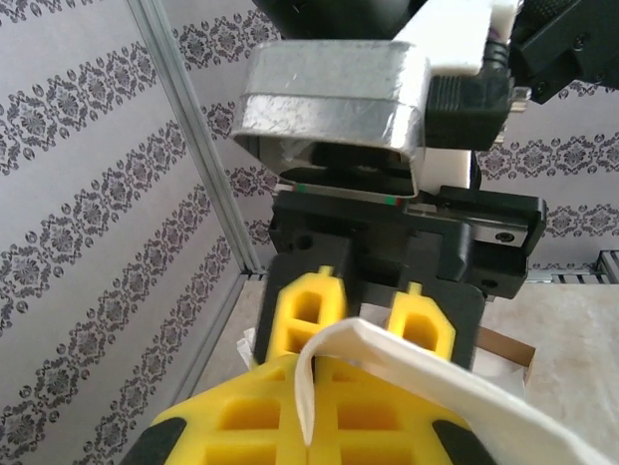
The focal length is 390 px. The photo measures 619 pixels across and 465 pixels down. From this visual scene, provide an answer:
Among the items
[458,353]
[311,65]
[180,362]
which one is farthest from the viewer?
[180,362]

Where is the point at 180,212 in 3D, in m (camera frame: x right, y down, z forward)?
(-0.241, -0.038, 0.733)

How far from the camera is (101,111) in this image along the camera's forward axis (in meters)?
0.56

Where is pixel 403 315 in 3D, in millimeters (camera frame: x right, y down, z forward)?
(28, 25, 117)

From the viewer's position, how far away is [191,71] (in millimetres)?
692

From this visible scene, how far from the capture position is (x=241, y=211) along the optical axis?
86.7 cm

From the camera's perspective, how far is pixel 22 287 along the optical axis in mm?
448

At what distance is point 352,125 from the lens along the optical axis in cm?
7.9

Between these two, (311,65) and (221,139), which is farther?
(221,139)

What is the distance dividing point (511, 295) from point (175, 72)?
2.253ft

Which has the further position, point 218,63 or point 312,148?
point 218,63

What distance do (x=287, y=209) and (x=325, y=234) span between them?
0.02 m

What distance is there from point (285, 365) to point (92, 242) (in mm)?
545

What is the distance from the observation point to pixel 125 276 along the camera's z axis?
1.954ft

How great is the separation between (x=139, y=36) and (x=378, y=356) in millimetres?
723

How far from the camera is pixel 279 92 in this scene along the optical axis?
8.5 centimetres

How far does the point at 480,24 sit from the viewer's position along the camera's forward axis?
0.08m

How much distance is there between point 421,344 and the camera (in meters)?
0.12

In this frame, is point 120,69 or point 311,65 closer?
point 311,65

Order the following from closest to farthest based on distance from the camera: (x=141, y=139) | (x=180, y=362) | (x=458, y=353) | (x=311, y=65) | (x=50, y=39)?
(x=311, y=65) < (x=458, y=353) < (x=50, y=39) < (x=141, y=139) < (x=180, y=362)

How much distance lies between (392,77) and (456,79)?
0.047 feet

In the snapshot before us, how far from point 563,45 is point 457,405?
155 millimetres

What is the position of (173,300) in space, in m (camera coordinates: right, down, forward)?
(-0.246, 0.124, 0.706)
